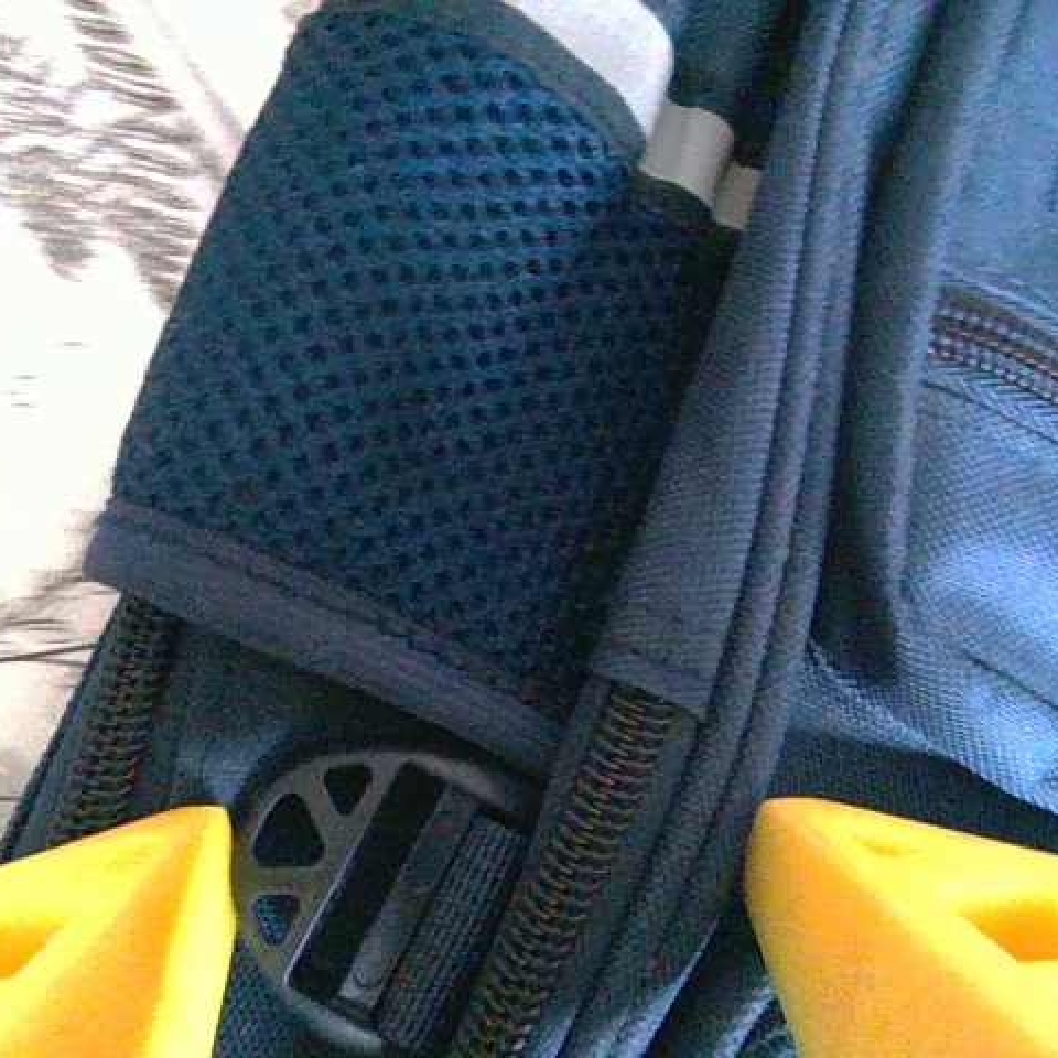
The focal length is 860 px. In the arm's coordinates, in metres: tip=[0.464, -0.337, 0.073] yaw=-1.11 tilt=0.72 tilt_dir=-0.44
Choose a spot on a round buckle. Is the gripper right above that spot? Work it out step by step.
Round buckle: at (351, 849)
Spot straight below the gripper: (528, 844)
Offset right in the image ≈ -0.019 m
Offset up in the image ≈ 0.002 m
Image right, in the arm's axes = (cos(yaw), sin(yaw)) = (cos(-1.11), sin(-1.11)) = (0.445, -0.896)
Image up, in the arm's axes = (-sin(yaw), cos(yaw)) = (0.896, 0.445)
Move = offset right * image right + offset up * image up = -0.019 * (0.445, -0.896) + 0.002 * (0.896, 0.445) = (-0.007, 0.018) m
Goal = tip + move = (0.464, -0.337) + (-0.007, 0.018) = (0.457, -0.319) m
Distance to move = sqrt((-0.007)^2 + 0.018^2) = 0.019 m
Lined up (within 0.02 m)? 0.019 < 0.02, so yes
